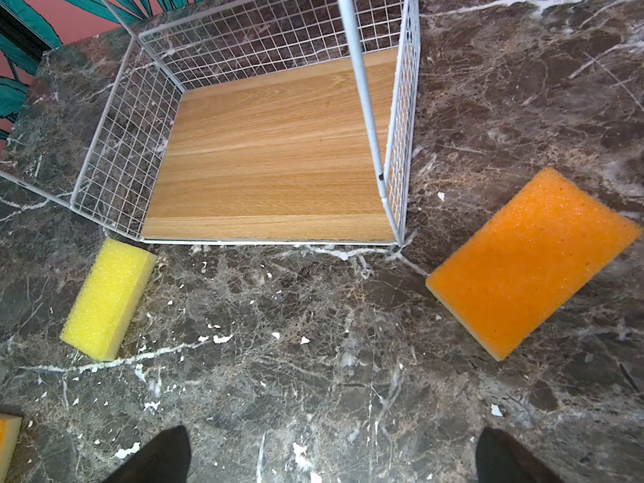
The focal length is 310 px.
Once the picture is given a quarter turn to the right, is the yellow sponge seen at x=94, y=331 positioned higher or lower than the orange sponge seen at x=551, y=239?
Higher.

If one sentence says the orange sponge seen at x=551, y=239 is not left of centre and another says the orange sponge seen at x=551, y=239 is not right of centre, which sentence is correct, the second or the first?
The first.

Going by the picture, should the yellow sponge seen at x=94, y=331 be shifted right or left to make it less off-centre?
Right.

